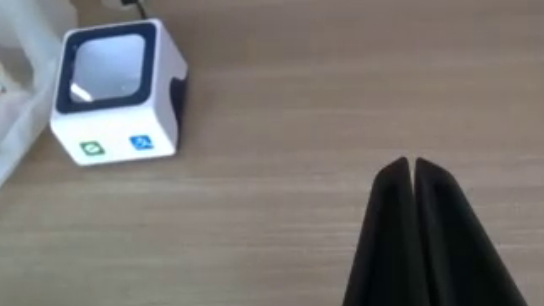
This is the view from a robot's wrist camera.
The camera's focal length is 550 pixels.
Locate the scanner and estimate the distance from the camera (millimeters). 115,95, 515 millimeters
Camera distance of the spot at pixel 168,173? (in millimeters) Somewhere near 527 millimeters.
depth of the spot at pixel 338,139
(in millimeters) Maybe 514 millimeters.
